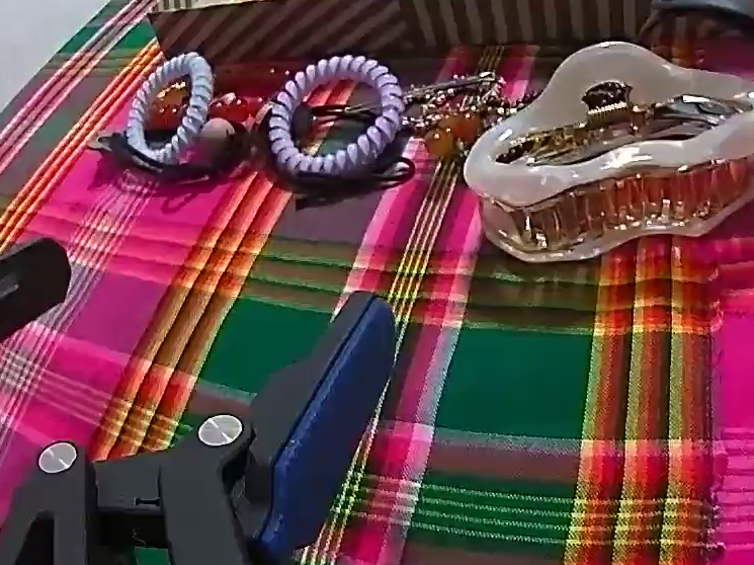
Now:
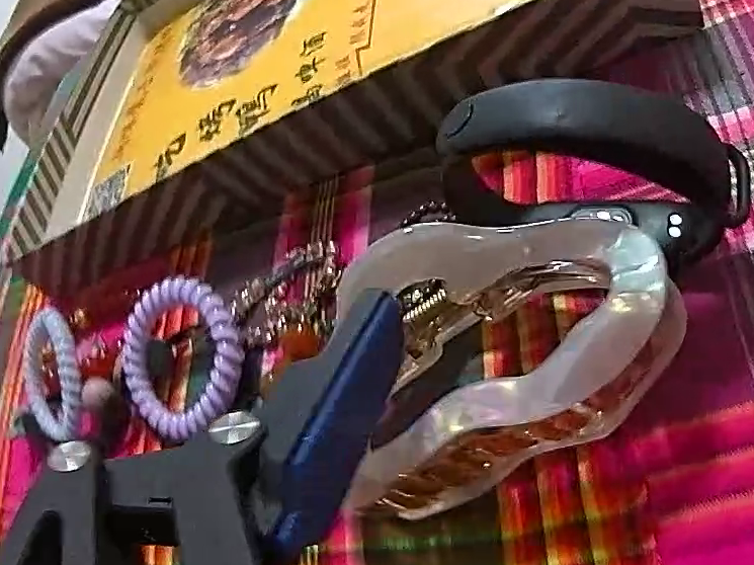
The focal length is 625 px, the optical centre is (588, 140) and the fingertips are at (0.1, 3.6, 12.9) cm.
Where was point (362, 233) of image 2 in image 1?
[522, 83]
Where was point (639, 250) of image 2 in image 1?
out of view
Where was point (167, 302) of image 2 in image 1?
[333, 73]
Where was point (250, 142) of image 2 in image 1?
out of view
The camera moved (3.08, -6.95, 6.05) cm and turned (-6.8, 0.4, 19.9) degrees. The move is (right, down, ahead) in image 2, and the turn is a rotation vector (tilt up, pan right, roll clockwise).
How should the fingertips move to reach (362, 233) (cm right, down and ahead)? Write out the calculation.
In image 1: (522, 83)
Lens distortion: small
Corrected for the turn = (522, 83) rotated by (6.8, -0.4, -19.9) degrees = (488, 36)
Disparity in y = 36 - 233 = -197 px
Pixels from centre = 36 - 140 = -104 px
Depth = (focal length * move down - pixels from centre * move ahead) / disparity = (625 * (-6.95) - (-104) * 6.05) / (-197) = (-4343.75 - (-629.2)) / (-197) = -3714.55 / (-197) = 18.9 cm
Right of the camera: about -7.2 cm
Down from the camera: about 2.9 cm
From the fingertips = (right, down, depth) - fingertips = (-7.2, 2.9, 18.9) - (0.1, 3.6, 12.9) = (-7.3, -0.7, 6.0) cm
Would the fingertips close on that exact spot? no
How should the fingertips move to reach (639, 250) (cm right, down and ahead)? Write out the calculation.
In image 1: out of view, so can't triangulate
Depth by eye: about 11.0 cm
Right of the camera = (x - centre x) * depth / focal length = (639 - 588) * 11.0 / 625 = 0.9 cm
Down from the camera = (y - centre y) * depth / focal length = (250 - 140) * 11.0 / 625 = 1.9 cm
From the fingertips = (right, down, depth) - fingertips = (0.9, 1.9, 11.0) - (0.1, 3.6, 12.9) = (0.8, -1.7, -1.9) cm
Would the fingertips close on that exact spot? no
